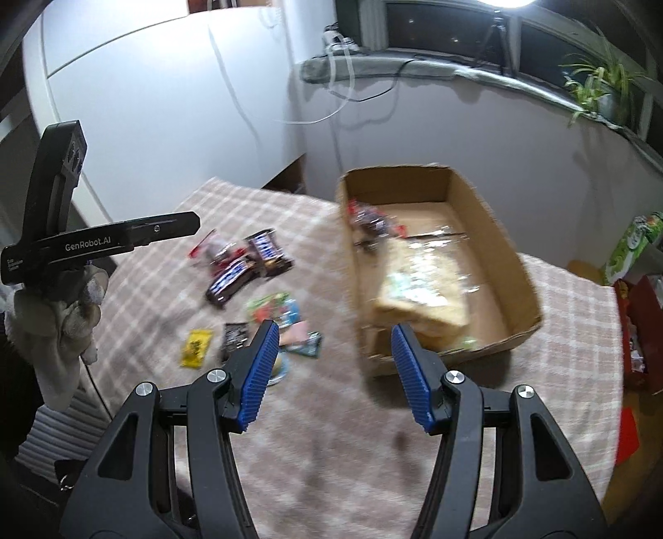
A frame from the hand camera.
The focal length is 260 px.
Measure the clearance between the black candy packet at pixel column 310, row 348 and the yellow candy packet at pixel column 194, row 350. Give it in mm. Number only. 83
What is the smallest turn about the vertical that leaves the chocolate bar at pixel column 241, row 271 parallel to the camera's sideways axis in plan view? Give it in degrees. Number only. 56
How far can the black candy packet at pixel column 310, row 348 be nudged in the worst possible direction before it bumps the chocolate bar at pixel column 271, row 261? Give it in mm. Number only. 91
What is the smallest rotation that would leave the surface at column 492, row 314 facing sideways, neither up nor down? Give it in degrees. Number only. 86
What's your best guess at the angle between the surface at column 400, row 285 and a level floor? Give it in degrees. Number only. 17
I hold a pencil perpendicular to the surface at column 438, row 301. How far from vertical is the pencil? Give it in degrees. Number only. 19
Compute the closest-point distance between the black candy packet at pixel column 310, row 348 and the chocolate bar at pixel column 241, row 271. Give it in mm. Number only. 89
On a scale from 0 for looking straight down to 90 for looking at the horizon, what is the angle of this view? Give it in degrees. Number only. 40
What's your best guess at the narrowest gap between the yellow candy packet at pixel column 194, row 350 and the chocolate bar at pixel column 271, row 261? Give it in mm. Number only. 91
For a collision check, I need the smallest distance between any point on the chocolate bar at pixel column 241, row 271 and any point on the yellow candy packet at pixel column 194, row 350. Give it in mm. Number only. 31
